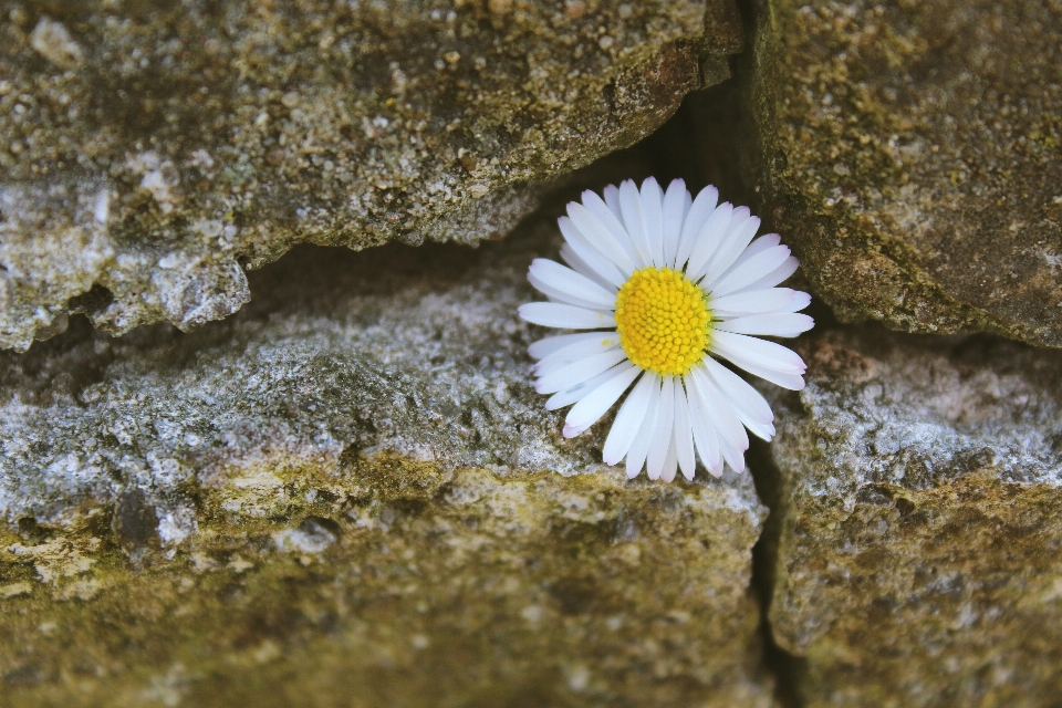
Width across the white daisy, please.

2.1 cm or so.

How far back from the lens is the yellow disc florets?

Approximately 9.4 cm.

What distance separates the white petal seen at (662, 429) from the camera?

The camera is 9.5 cm from the white petal seen at (662, 429).

